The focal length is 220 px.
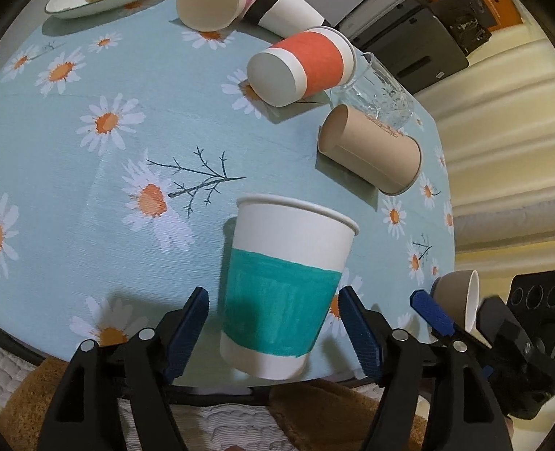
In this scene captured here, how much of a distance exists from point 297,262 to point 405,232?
0.727ft

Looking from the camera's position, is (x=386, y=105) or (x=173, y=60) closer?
(x=173, y=60)

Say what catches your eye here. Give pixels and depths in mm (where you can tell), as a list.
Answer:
- tan paper cup (374, 147): 168 mm
- glass tumbler (377, 90)

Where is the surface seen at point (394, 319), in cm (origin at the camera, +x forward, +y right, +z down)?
(22.6, 14.1, 11.2)

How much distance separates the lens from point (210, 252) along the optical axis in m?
0.145

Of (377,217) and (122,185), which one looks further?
(377,217)

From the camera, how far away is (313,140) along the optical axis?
7.98 inches

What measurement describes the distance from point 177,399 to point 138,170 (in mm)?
451

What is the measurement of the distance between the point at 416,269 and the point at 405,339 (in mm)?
241

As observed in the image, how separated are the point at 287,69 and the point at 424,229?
286mm

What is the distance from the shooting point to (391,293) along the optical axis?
22.7 centimetres

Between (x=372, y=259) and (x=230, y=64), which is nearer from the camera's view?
(x=230, y=64)

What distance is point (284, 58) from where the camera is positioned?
13.4cm

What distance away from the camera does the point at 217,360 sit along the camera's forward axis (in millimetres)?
133

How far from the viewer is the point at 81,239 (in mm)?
103

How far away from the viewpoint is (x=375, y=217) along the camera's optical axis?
22.8cm

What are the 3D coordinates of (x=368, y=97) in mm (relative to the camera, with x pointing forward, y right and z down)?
(202, 99, -140)

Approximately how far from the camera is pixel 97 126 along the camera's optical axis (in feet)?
0.373
